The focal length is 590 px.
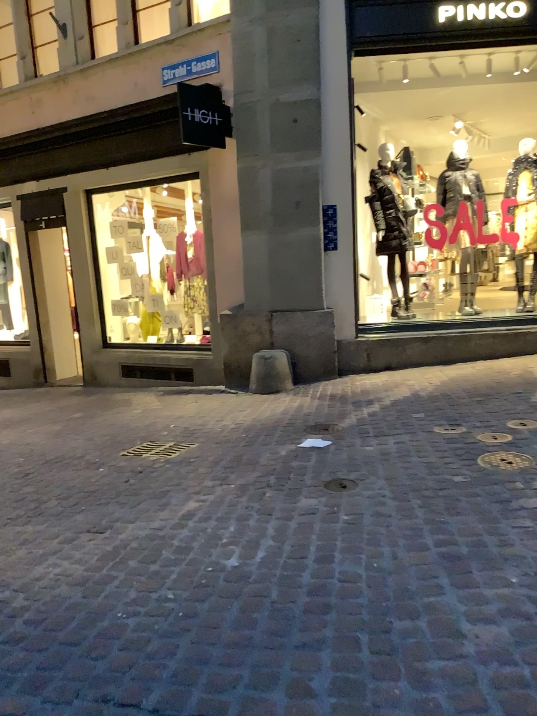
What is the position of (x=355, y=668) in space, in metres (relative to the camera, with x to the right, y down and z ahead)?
(0.25, 0.91, 1.70)

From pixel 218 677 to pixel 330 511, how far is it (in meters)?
1.23

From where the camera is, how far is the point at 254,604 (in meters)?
2.08

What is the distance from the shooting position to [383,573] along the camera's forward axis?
2209 mm

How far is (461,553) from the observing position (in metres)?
2.29

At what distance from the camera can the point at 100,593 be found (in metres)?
2.26

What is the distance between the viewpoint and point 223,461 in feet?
12.5

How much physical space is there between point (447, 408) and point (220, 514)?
2200 mm

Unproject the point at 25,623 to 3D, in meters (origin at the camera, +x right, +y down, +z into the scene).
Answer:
(-0.85, 0.96, 2.09)

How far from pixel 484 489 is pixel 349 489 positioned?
66 centimetres

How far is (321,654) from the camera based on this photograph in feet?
5.82

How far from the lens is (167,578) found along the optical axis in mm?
2320

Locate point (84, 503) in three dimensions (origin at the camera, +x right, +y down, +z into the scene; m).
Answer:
(-1.02, 0.85, 3.29)

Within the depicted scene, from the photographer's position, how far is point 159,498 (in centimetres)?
327

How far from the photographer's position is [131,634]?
196 centimetres

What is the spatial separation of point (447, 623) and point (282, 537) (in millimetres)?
910
